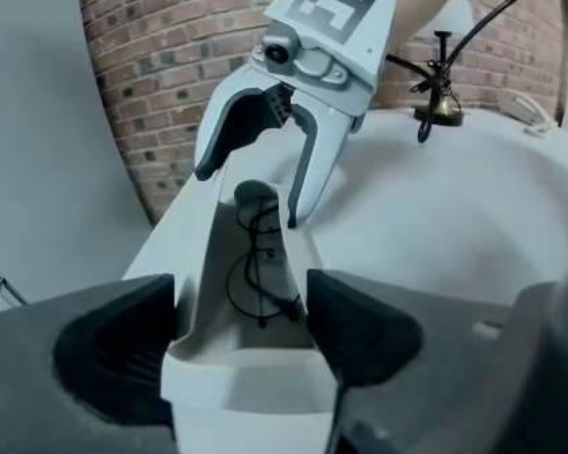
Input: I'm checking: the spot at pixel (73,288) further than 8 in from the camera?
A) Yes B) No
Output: A
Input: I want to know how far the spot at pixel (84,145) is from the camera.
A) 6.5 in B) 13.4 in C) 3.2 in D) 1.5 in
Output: B
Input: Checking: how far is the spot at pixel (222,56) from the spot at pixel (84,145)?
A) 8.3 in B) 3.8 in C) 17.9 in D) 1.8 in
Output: C
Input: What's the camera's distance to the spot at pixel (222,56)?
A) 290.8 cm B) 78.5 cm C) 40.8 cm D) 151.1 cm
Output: C
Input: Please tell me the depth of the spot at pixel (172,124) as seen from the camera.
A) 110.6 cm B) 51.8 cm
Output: B
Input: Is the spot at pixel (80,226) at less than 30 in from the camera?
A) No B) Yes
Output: B
